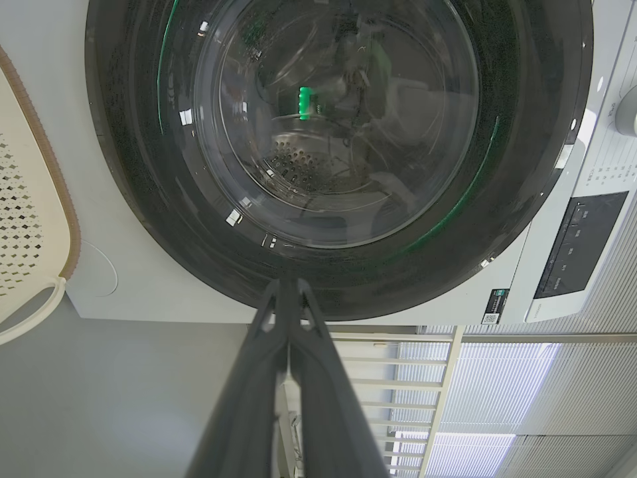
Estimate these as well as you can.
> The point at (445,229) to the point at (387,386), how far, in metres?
The distance is about 1.424 metres.
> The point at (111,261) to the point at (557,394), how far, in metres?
The distance is about 1.938 metres.
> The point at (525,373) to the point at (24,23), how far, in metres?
The distance is about 1.919 metres.
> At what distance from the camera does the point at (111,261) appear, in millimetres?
The camera is 436 millimetres from the point at (111,261).
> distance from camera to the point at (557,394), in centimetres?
Depth: 157.4 centimetres.
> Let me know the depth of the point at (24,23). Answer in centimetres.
Close to 28.4 centimetres.
